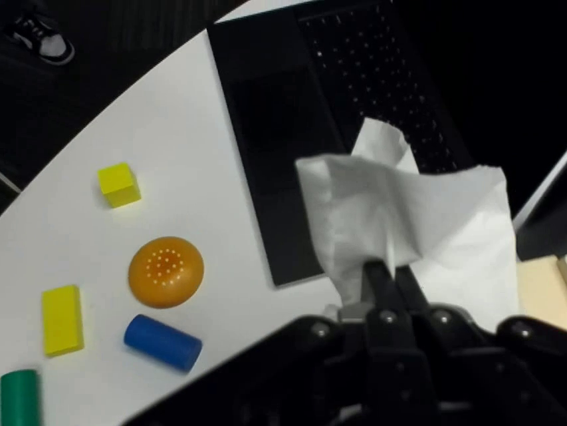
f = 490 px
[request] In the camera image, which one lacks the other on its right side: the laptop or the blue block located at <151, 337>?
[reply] the laptop
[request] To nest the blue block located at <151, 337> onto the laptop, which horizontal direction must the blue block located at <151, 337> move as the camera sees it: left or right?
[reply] right
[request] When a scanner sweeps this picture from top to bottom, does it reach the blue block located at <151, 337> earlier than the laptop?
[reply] no
